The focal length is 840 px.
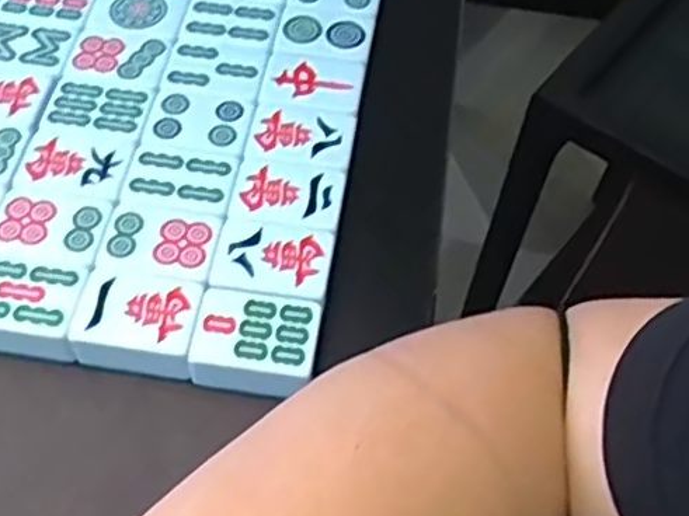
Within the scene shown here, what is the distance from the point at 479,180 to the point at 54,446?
3.496ft

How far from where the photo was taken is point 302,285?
14.49 inches

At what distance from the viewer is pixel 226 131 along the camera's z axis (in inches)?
16.42

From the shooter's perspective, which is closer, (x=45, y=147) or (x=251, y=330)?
(x=251, y=330)

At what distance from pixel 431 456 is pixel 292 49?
260 mm

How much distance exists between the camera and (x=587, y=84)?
76.4 cm

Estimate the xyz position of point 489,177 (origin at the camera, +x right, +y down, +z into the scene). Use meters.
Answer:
(0.227, -0.127, 1.332)

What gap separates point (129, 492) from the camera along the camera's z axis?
0.345m

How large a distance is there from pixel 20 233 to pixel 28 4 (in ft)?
0.512

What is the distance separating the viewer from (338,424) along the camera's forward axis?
0.267 meters

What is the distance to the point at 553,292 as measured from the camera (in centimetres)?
116.4

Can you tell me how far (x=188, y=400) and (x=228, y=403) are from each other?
0.017m

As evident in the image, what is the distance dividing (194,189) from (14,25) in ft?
0.502

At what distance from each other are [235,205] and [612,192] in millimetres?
666

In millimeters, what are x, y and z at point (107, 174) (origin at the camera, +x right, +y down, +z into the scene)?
(-113, -40, 398)

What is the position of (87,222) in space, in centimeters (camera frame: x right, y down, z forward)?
(-11.8, -1.6, 38.3)

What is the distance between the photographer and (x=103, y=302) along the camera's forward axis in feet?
1.182

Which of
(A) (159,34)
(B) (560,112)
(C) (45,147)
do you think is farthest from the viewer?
(B) (560,112)

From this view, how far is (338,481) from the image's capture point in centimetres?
25.1

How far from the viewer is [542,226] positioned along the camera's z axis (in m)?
1.373

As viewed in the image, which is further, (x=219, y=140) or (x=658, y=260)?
(x=658, y=260)

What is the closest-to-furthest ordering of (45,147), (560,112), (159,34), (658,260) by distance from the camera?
(45,147) → (159,34) → (560,112) → (658,260)

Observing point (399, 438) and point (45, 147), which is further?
point (45, 147)
